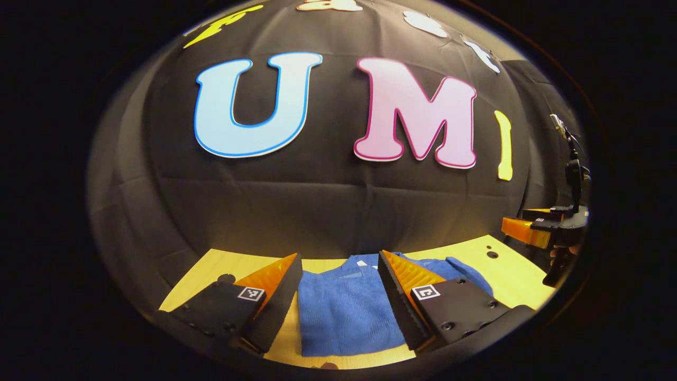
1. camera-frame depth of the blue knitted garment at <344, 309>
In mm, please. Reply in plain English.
256 mm, roughly.
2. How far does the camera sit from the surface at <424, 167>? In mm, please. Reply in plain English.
Its depth is about 368 mm.
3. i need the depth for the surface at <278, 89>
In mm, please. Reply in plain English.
Close to 285 mm.
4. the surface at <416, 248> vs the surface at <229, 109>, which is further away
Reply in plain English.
That would be the surface at <416, 248>.
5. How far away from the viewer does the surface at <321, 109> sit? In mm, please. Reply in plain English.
The depth is 315 mm.
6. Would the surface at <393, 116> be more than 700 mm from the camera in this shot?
no
